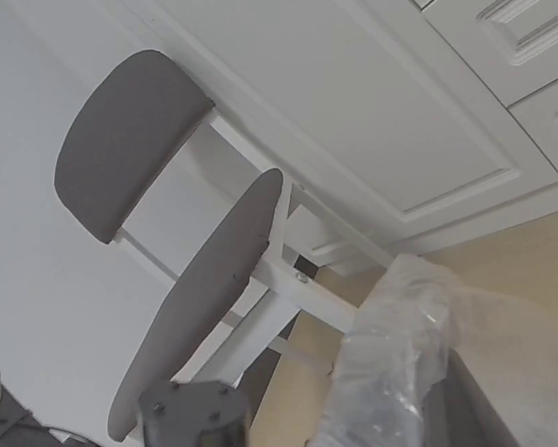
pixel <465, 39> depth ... 13.9 inches.
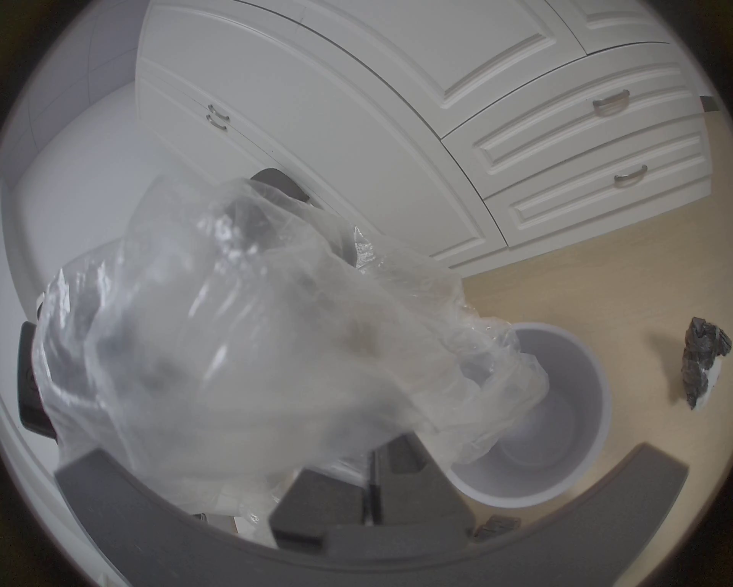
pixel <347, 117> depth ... 15.0 inches.
